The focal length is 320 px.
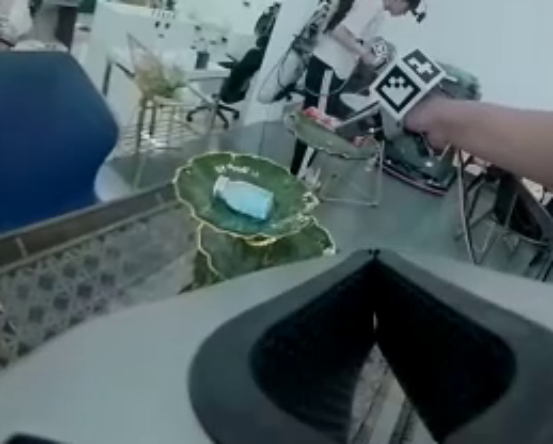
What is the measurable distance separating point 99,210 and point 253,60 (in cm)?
251.7

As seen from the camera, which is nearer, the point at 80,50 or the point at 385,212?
the point at 385,212

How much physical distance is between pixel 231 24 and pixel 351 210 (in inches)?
205.71

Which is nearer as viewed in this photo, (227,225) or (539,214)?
(227,225)

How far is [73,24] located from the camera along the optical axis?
297.8 cm

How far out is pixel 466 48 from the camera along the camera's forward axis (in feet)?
7.577

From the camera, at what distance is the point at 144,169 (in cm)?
198.2

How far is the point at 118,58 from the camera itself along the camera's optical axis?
6.031 ft

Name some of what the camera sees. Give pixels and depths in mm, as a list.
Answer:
- bigger green dish [240,195]: 482 mm

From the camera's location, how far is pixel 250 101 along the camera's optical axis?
9.984 ft

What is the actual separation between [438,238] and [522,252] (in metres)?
0.724

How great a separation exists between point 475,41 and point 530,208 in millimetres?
1868

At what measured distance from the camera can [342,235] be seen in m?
1.898

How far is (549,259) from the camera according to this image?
1714 mm

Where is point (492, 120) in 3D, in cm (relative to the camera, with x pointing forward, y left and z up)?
(34.3, -27.7, 11.5)

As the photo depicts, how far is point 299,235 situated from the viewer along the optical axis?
2.188ft

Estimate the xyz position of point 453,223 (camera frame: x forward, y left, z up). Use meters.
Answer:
(2.268, -1.308, -0.080)
